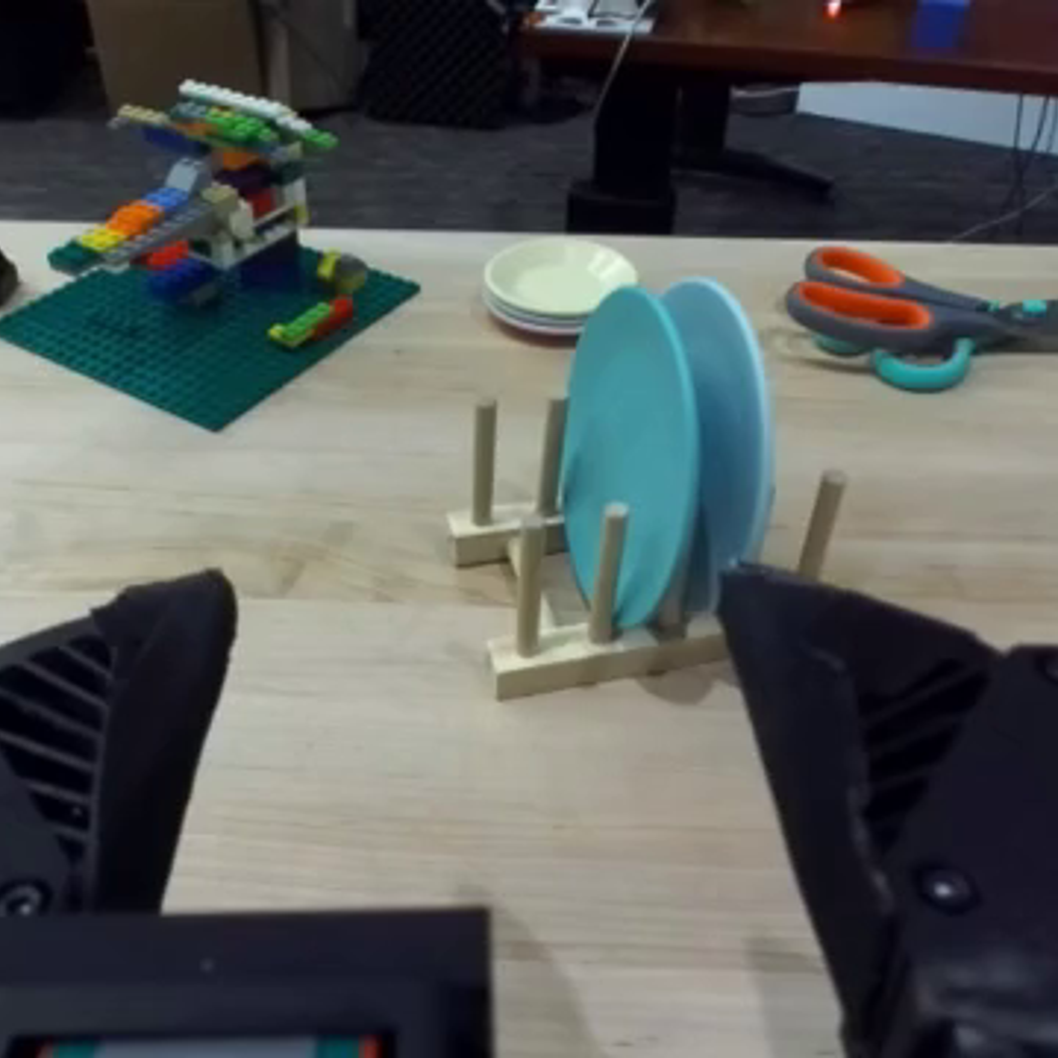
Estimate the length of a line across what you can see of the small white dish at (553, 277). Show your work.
Physical size ≈ 7.8 cm
Edge pixels: (486, 277), (636, 277)
Size in pixels = 636 − 486 = 150 px
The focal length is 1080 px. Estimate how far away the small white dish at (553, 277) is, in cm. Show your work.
Depth = focal length × physical size ÷ size in pixels = 1080 × 7.8 ÷ 150 = 56.2 cm
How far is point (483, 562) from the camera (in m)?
0.420
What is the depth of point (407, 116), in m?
3.107
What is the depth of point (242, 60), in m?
3.023
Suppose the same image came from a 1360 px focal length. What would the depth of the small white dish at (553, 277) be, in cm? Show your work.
Depth = focal length × physical size ÷ size in pixels = 1360 × 7.8 ÷ 150 = 70.7 cm
